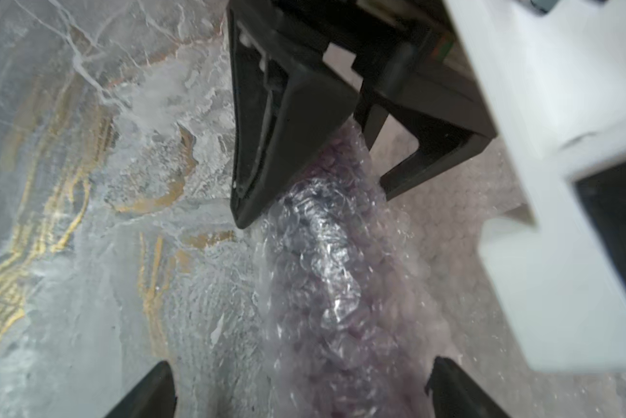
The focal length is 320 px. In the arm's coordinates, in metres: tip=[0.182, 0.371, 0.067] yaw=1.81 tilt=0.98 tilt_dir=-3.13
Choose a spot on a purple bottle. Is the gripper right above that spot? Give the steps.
Purple bottle: at (340, 410)
Spot straight below the gripper: (269, 377)
Error right in the picture ≈ 0.010 m
Error up in the picture ≈ -0.006 m
Picture right, in the arm's axes = (cos(yaw), sin(yaw)) = (cos(1.81), sin(1.81)) = (-0.237, 0.972)
Picture up, in the arm's axes = (-sin(yaw), cos(yaw)) = (-0.972, -0.237)
Move = error right × picture right + error up × picture up = 0.010 × (-0.237, 0.972) + (-0.006) × (-0.972, -0.237) = (0.003, 0.011) m
New position = tip + move = (0.182, 0.371) + (0.003, 0.011) = (0.185, 0.382) m
Distance to move = √(0.003² + 0.011²) = 0.011 m
Lined up (within 0.02 m)? 0.011 < 0.02, so yes
